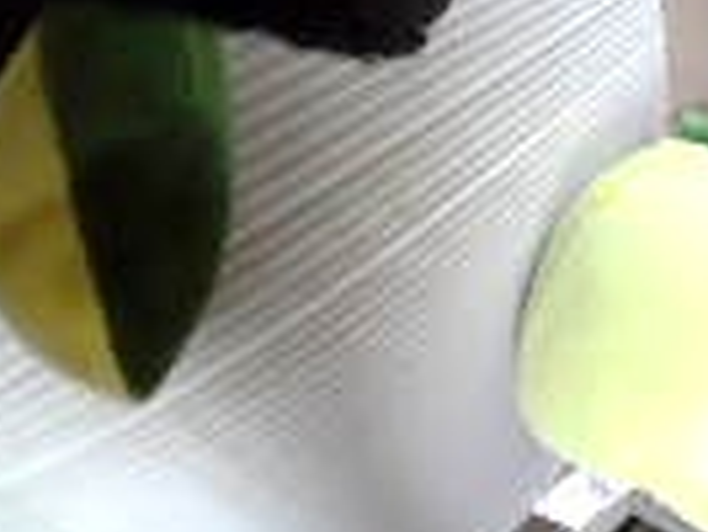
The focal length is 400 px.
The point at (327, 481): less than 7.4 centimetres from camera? No
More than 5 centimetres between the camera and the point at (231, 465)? Yes
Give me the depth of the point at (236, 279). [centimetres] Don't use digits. Ten centimetres
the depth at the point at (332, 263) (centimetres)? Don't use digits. Eleven centimetres
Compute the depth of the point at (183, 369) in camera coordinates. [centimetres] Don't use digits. Ten centimetres
